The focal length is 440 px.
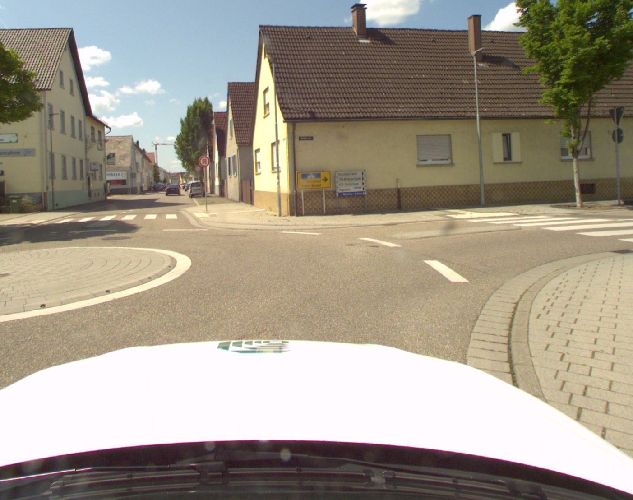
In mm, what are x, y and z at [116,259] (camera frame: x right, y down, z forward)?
(-3743, 205, 7809)

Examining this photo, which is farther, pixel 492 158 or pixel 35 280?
pixel 492 158

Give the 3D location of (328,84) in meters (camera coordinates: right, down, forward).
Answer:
(0.46, -7.07, 18.42)

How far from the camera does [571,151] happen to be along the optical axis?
727 inches

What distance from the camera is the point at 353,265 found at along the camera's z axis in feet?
25.1

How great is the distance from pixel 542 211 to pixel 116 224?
15.9 m

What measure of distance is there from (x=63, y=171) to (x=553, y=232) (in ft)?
102

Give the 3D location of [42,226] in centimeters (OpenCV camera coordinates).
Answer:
(-1145, -84, 1678)

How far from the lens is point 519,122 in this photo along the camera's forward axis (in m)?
20.3

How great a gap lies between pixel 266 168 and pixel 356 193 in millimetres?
5219

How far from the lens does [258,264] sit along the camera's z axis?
25.3 ft

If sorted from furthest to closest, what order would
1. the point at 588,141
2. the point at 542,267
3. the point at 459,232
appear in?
the point at 588,141, the point at 459,232, the point at 542,267

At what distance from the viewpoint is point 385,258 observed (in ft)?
27.1

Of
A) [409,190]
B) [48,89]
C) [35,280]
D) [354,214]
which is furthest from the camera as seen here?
[48,89]

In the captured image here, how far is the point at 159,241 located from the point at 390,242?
5.64 m

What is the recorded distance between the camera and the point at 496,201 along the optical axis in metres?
20.3

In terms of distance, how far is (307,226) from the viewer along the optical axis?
14368mm

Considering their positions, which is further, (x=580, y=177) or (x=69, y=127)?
(x=69, y=127)

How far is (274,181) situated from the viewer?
19.7m

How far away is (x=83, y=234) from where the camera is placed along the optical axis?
41.6ft

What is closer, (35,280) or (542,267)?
(35,280)

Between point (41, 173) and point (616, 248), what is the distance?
28631 millimetres

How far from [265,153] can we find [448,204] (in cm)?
869
